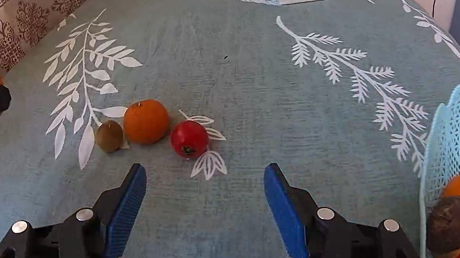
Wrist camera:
Operator: If this photo were flipped top-to-bottom, would the brown kiwi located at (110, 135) appear to the right or left of the red tomato located at (189, 136)?
Robot: left
Operator: To stop the brown kiwi from being pushed sideways into the red tomato located at (189, 136), which side of the brown kiwi should a stopper go on, left or right, as the camera sees it?
Robot: right
